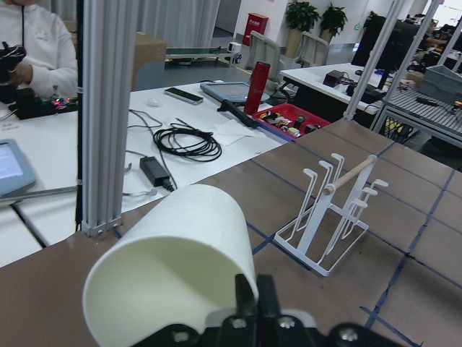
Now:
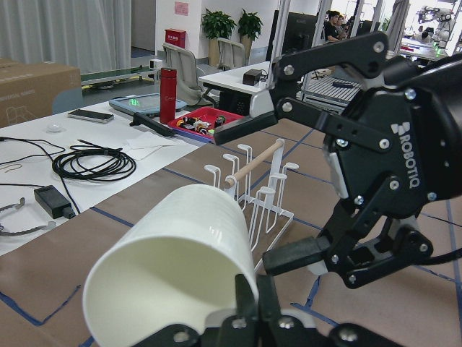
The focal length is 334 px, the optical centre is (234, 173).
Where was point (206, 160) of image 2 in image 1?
[289, 159]
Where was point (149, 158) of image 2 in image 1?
[233, 146]
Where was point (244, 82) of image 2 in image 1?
[324, 83]
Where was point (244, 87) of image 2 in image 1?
[324, 88]
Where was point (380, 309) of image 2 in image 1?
[443, 332]
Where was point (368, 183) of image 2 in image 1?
moved
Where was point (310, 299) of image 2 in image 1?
[377, 307]
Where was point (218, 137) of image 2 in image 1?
moved
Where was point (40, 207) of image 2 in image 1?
[144, 174]
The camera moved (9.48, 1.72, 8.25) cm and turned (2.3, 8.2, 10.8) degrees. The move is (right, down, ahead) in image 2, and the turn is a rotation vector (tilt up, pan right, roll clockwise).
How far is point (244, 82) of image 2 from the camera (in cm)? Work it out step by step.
In image 1: (324, 83)
Lens distortion: small
With the camera's turn undone = (324, 83) rotated by (-2.3, -8.2, -10.8) degrees = (258, 89)
Shift in x = 258 - 244 = 14 px
Pixels from centre = 258 - 234 = 24 px
Depth = (focal length * move right - pixels from centre * move ahead) / shift = (334 * 9.48 - 24 * 8.25) / 14 = (3166.32 - 198) / 14 = 2968.32 / 14 = 212.0 cm
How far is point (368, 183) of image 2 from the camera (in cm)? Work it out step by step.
In image 1: it moved, so can't triangulate
Depth by eye ~ 19.2 cm
